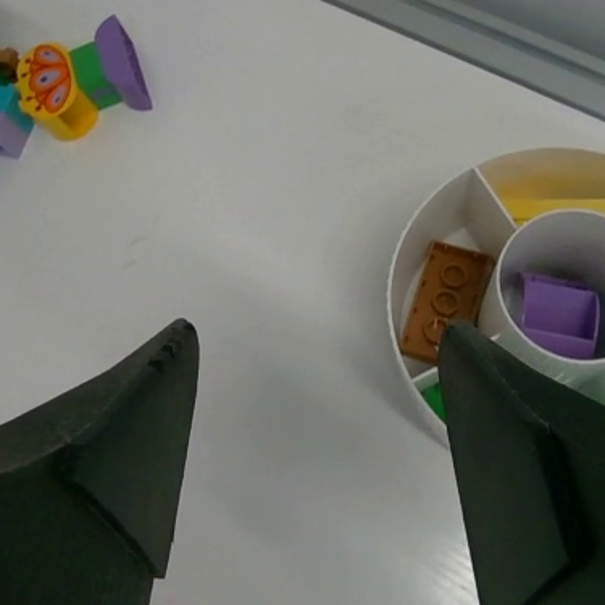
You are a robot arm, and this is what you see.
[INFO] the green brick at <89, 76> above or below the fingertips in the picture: above
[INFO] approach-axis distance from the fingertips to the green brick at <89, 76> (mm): 281
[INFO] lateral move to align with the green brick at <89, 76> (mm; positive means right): -154
